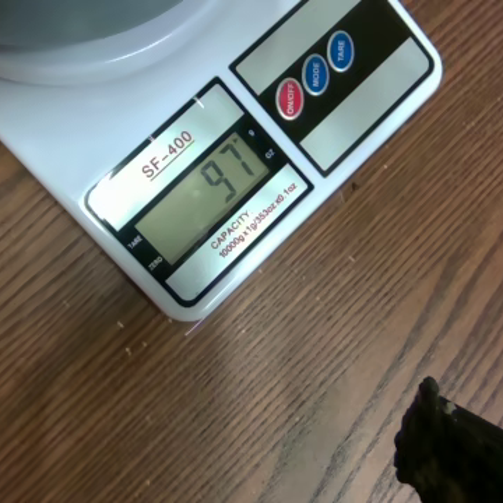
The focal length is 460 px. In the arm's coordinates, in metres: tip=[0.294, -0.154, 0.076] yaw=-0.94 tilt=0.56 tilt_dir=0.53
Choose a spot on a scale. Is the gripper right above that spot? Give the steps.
Scale: pixel (69, 126)
Spot straight below the gripper: (180, 359)
Offset right in the picture ~ -0.041 m
Offset up in the picture ~ 0.084 m
Picture right, in the arm's axes = (cos(yaw), sin(yaw)) = (cos(-0.94), sin(-0.94)) = (0.590, -0.808)
Picture up, in the arm's axes = (-sin(yaw), cos(yaw)) = (0.808, 0.590)
Move = offset right * picture right + offset up * picture up = -0.041 * (0.590, -0.808) + 0.084 * (0.808, 0.590) = (0.044, 0.083) m
Target = tip + move = (0.294, -0.154) + (0.044, 0.083) = (0.338, -0.071) m
Length of the move = sqrt(0.044**2 + 0.083**2) = 0.094 m
Lined up (within 0.02 m)? 0.094 >= 0.02, so no
